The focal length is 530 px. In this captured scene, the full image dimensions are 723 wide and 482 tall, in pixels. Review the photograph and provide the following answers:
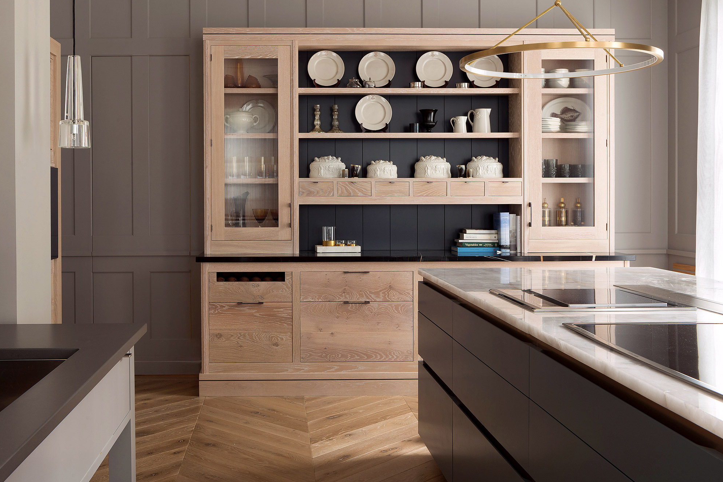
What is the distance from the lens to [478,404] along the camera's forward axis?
5.65ft

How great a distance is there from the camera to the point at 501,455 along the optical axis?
152 centimetres

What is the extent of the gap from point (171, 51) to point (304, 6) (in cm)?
99

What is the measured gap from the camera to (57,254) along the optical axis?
321 cm

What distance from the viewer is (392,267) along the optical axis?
3.32m

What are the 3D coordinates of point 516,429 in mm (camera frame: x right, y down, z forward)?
(420, 511, 1426)

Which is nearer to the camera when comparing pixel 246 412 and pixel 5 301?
pixel 5 301

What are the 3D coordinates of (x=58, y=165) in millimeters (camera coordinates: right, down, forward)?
(-1858, -465, 3223)

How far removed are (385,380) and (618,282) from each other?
177cm

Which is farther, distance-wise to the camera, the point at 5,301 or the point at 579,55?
the point at 579,55

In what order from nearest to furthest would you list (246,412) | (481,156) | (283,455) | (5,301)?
(5,301), (283,455), (246,412), (481,156)

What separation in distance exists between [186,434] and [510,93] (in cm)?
292

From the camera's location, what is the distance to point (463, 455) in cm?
186

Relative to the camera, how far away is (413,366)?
11.0ft

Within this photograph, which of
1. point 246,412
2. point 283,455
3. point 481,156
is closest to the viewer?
point 283,455

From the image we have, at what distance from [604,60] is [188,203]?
119 inches

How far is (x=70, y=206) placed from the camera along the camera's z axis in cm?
373

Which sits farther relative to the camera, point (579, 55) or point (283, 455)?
point (579, 55)

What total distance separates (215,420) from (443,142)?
239cm

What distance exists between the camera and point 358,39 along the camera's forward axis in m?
3.48

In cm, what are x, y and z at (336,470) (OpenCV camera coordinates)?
(-12, 104, 239)

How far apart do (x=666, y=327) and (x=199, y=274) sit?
316 cm

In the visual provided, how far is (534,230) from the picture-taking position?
139 inches
